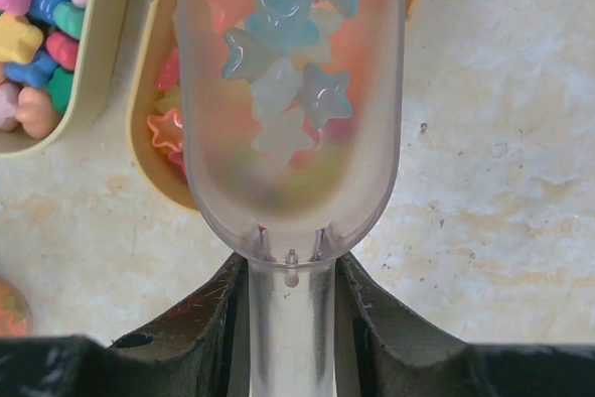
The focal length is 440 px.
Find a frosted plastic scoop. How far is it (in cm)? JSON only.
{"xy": [293, 15], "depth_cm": 11.0}
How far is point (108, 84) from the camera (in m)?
0.215
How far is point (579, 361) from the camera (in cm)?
3.3
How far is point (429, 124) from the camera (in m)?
0.234
